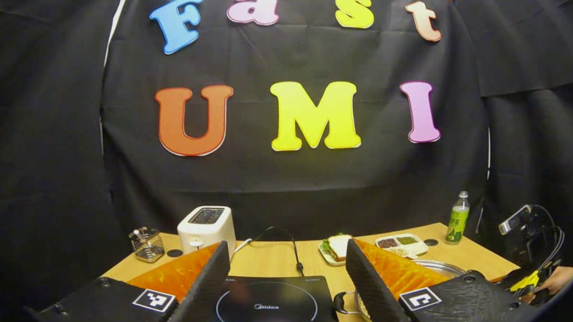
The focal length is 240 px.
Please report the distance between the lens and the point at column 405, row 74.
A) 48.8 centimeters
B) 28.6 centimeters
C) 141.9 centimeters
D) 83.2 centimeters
D)

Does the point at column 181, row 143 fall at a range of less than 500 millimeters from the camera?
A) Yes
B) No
B)

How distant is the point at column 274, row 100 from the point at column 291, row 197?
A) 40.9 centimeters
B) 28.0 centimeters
A)

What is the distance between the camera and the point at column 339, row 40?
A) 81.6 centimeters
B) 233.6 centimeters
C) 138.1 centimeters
A)

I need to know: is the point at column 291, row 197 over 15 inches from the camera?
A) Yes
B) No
A)

